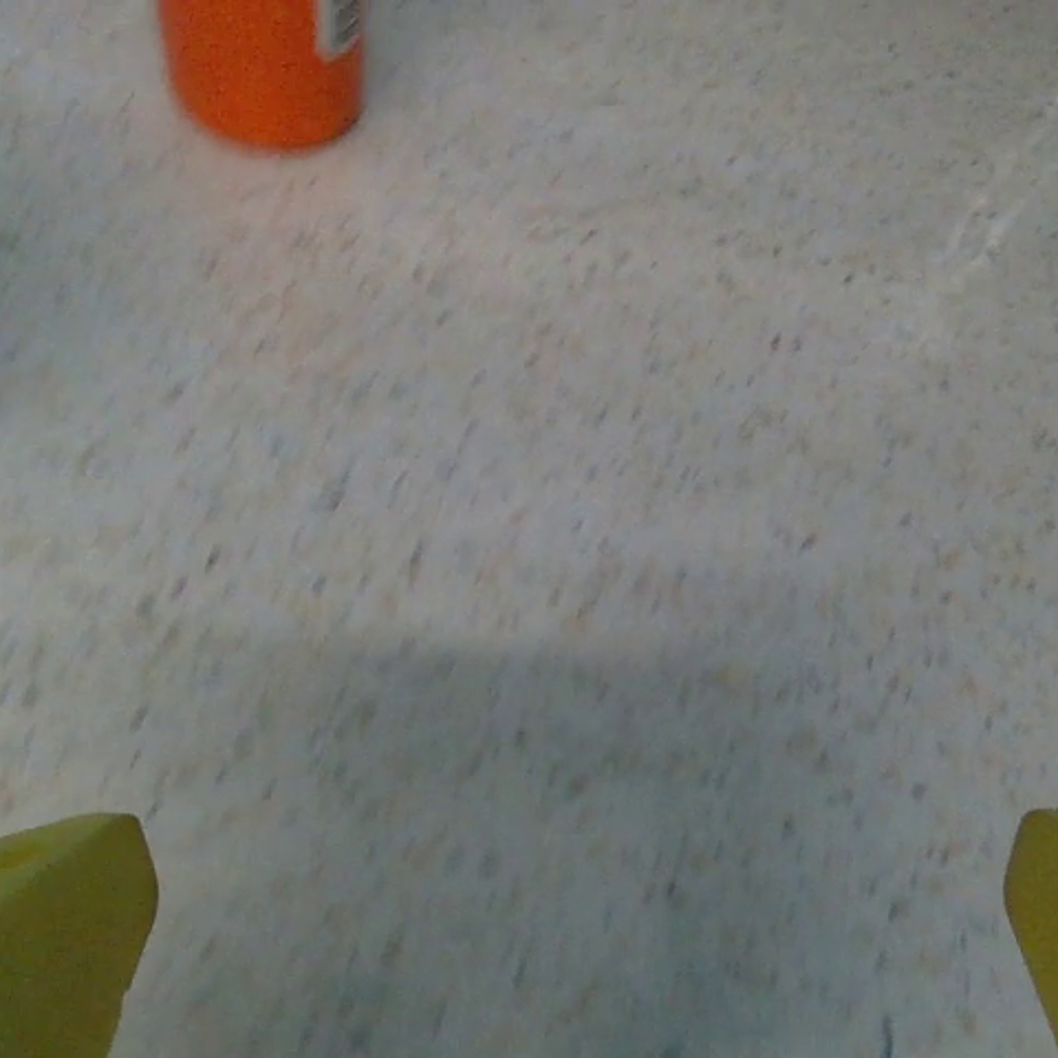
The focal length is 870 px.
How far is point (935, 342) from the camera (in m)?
0.26
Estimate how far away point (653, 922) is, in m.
0.16
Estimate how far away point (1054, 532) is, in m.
0.23
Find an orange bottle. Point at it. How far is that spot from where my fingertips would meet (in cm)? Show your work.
Where the fingertips would meet: pixel (578, 858), depth ≈ 9.3 cm
Orange bottle: pixel (265, 71), depth ≈ 21.2 cm
Ahead = object depth - fingertip depth = 21.2 - 9.3 = 11.9 cm
Right of the fingertips ≈ -7.6 cm
Down from the fingertips ≈ -15.0 cm
Distance = √(ahead² + right² + down²) = √(11.9² + (-7.6)² + (-15.0)²) = 20.6 cm
